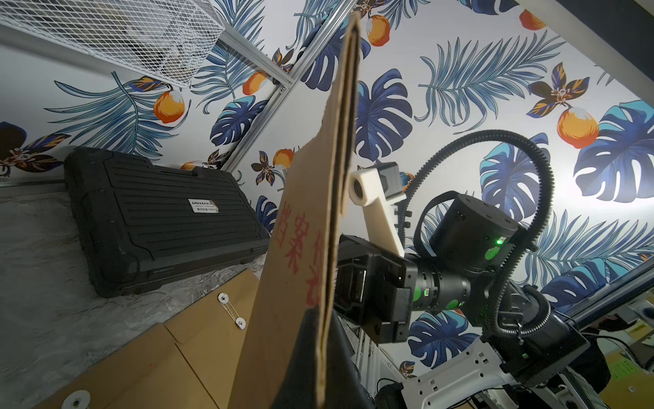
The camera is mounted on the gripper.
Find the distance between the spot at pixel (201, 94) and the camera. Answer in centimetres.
57.8 centimetres
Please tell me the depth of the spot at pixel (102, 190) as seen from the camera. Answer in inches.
15.7 inches
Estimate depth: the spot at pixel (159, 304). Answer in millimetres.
409 millimetres
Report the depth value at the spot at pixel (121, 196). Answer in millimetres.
413 millimetres
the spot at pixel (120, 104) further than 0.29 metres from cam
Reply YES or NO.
YES
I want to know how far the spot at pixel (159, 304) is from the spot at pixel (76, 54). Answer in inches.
15.7 inches
